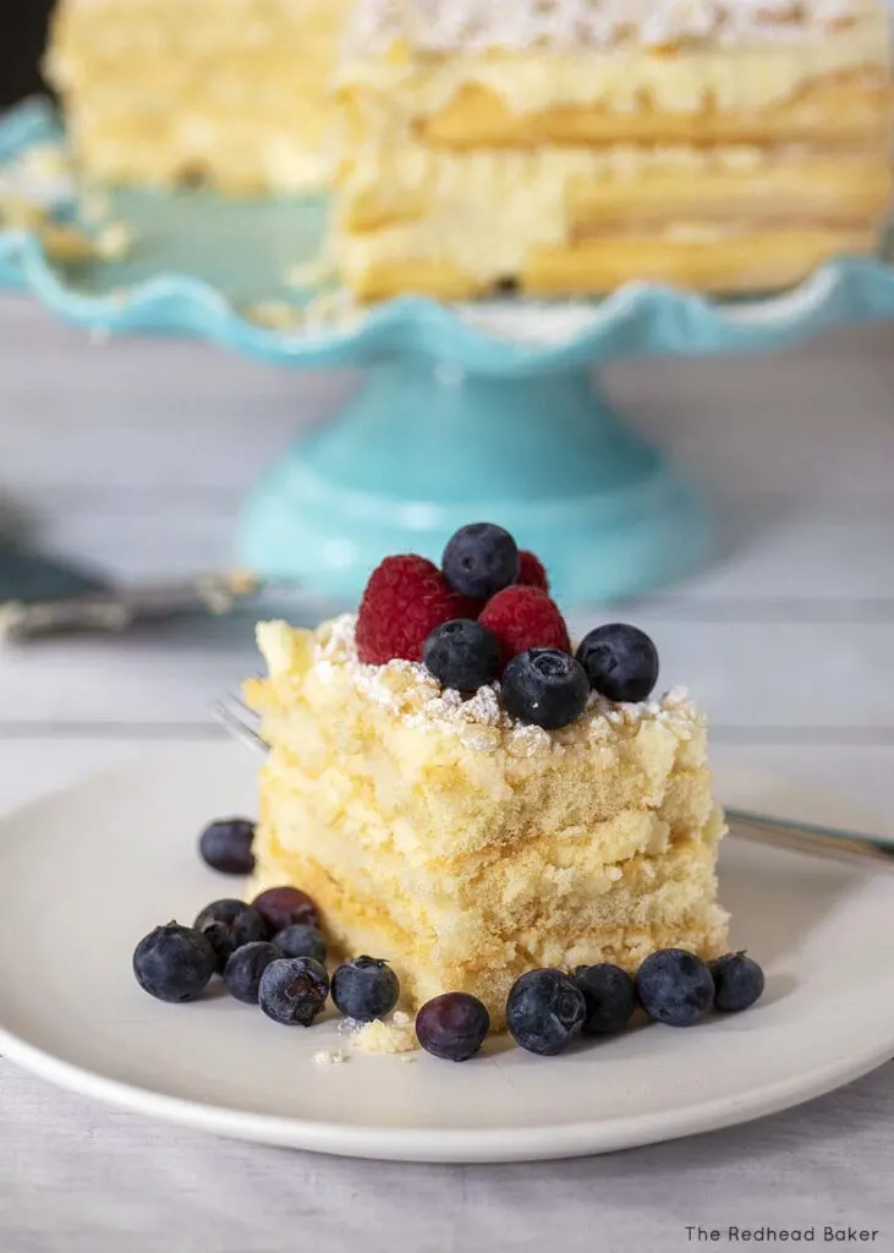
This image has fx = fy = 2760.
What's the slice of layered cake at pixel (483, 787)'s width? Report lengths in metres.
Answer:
Looks like 0.074 metres.
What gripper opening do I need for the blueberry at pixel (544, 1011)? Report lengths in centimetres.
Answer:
Probably around 1.5 centimetres.
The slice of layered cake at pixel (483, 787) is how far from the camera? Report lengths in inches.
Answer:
It's roughly 19.1 inches from the lens.
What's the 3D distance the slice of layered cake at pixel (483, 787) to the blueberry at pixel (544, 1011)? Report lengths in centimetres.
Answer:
That's roughly 4.0 centimetres.
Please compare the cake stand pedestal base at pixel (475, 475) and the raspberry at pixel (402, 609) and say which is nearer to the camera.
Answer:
The raspberry, I think.
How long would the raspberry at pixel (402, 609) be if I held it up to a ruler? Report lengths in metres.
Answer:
Somewhere around 0.022 metres.
